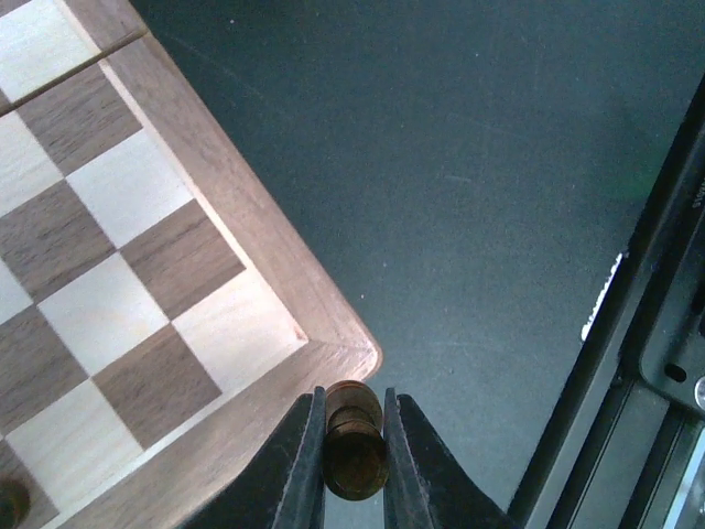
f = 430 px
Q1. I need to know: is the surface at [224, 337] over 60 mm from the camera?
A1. yes

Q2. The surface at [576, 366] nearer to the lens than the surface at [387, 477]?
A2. no

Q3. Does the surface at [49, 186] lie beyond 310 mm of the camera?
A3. no

